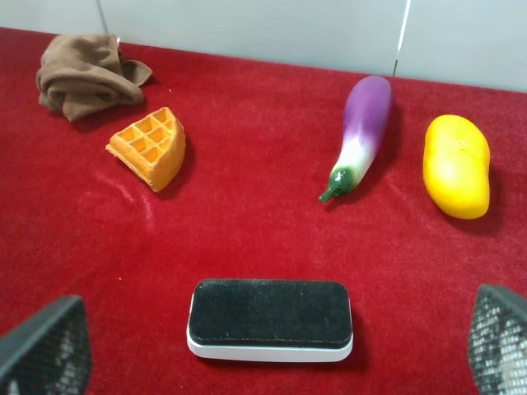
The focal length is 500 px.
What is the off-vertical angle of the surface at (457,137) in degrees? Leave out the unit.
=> 85
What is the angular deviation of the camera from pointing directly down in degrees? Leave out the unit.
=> 42
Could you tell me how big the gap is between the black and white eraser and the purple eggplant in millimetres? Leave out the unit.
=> 110
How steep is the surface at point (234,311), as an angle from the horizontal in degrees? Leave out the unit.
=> 2
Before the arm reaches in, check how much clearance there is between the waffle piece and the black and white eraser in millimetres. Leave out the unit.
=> 140
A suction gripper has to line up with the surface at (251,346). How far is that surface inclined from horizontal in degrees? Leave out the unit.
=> 72
